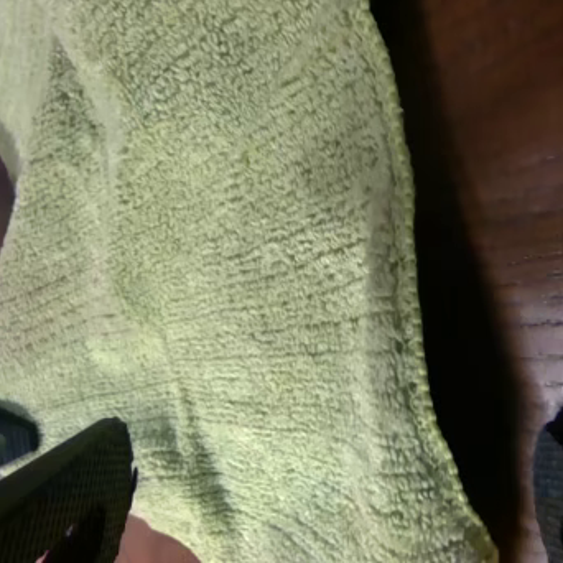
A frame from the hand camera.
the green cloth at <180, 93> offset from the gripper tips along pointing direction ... 0.071 meters
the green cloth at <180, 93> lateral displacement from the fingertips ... Left by 0.039 meters
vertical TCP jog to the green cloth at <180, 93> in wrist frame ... Up by 0.054 meters
